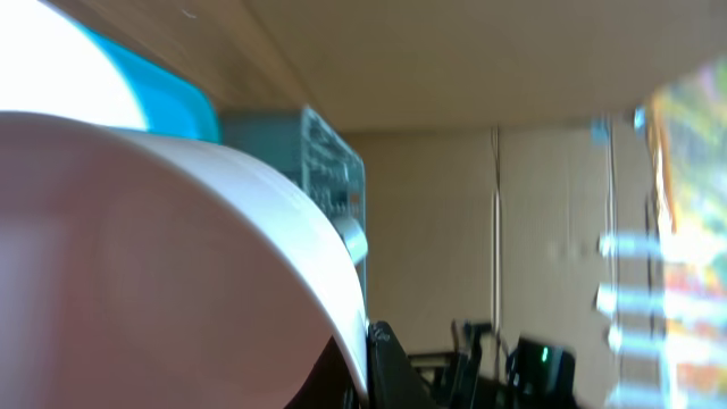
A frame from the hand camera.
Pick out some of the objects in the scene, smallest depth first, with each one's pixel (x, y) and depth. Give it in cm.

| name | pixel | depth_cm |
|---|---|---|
| blue plastic container | [172, 106] | 33.5 |
| colorful poster | [687, 130] | 99.9 |

